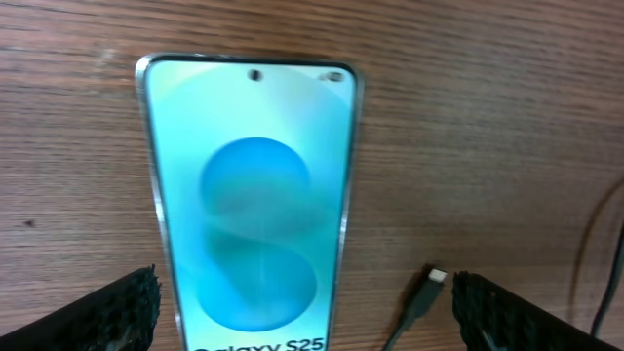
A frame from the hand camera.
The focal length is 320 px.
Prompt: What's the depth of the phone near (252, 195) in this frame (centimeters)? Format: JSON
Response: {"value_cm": 11.8}

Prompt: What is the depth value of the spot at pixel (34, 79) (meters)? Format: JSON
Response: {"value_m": 0.097}

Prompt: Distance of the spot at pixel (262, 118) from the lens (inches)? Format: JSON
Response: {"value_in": 4.2}

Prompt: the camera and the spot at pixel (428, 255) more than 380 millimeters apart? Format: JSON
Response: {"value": false}

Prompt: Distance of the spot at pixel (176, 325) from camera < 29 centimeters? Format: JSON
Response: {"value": true}

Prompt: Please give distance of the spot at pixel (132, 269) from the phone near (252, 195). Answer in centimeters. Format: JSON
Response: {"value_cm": 6.3}

